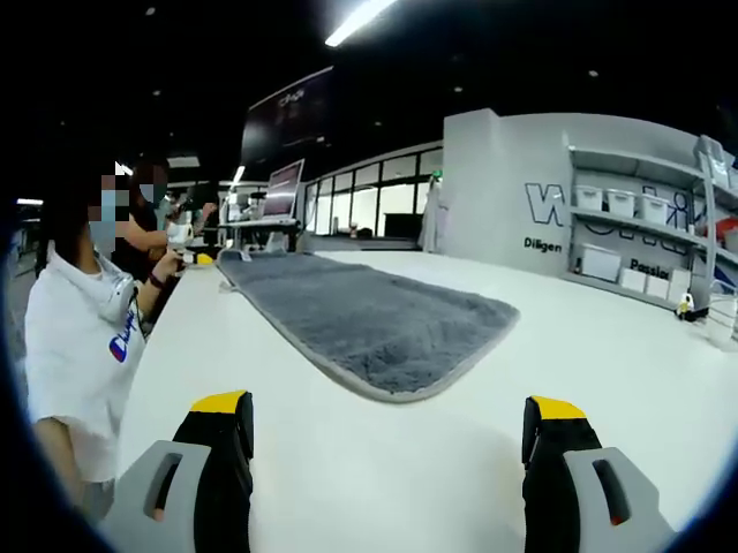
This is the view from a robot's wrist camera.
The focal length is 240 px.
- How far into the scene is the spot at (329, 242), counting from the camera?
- The spot at (329, 242) sits about 2.954 meters away.
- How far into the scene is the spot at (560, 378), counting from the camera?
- The spot at (560, 378) sits about 0.159 meters away.
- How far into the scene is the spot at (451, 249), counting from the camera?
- The spot at (451, 249) sits about 3.010 meters away.
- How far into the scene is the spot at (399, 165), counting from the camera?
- The spot at (399, 165) sits about 4.304 meters away.
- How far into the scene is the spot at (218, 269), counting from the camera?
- The spot at (218, 269) sits about 0.520 meters away.
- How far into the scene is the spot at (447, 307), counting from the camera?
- The spot at (447, 307) sits about 0.342 meters away.
